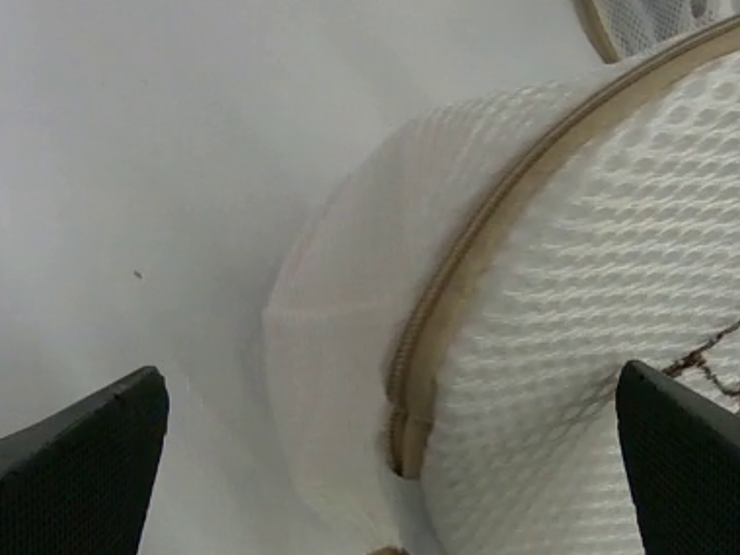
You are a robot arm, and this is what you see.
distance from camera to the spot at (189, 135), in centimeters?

35.2 cm.

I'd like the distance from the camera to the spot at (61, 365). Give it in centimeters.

27.2 cm.

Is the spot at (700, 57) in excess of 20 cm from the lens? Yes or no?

No.

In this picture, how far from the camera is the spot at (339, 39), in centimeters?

44.2 cm.

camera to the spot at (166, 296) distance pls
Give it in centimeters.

30.6 cm.

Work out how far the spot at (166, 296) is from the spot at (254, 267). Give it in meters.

0.043 m.

